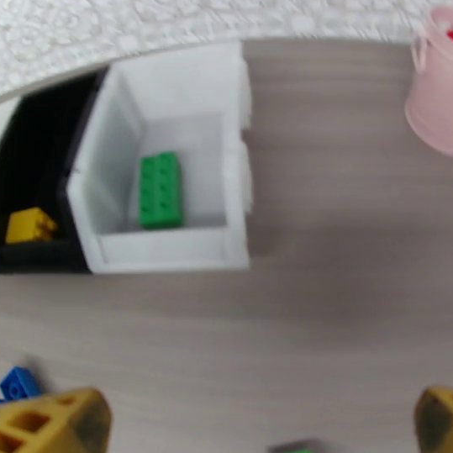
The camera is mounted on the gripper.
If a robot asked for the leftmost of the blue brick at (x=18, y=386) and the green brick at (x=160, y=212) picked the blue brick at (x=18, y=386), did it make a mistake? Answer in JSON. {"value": "no"}
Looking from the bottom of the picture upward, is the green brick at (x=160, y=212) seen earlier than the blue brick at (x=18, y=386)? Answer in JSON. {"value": "no"}
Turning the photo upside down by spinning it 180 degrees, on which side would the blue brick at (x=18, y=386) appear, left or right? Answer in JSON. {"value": "right"}
